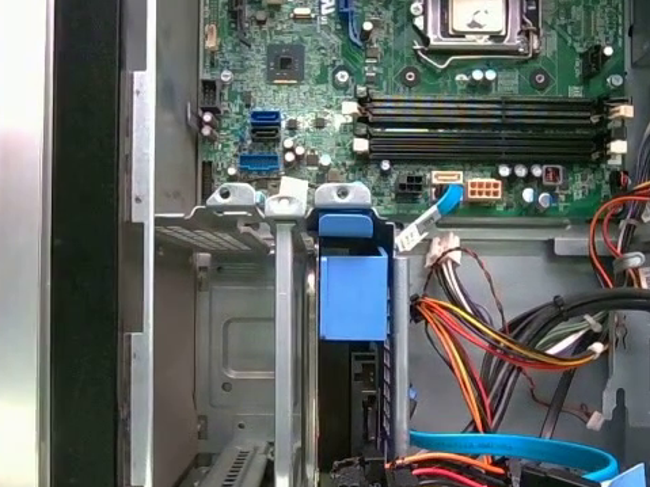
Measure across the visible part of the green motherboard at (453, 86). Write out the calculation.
Actual size ≈ 24.0 cm
Edge pixels: (201, 86), (622, 86)
Apparent size = 622 - 201 = 421 px
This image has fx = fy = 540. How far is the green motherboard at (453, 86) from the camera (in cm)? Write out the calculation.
Distance from the camera = focal length × actual size / apparent size = 540 × 24.0 / 421 = 30.8 cm
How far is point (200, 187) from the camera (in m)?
0.303
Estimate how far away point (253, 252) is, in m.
0.303
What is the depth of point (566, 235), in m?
0.313
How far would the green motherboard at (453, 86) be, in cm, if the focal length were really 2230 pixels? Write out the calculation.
Distance from the camera = focal length × actual size / apparent size = 2230 × 24.0 / 421 = 127.1 cm
